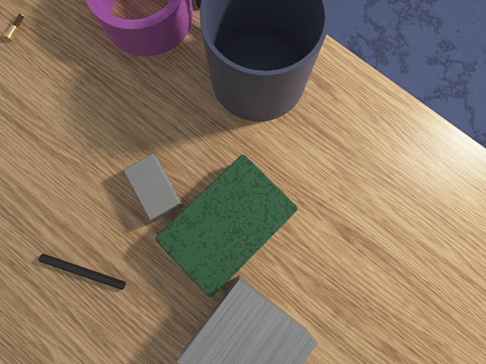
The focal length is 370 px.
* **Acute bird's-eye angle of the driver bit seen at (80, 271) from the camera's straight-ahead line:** 73 degrees
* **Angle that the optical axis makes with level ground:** 80 degrees
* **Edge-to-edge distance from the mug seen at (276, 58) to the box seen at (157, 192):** 8.2 cm
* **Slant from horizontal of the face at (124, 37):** 90 degrees
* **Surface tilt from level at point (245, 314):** 0 degrees
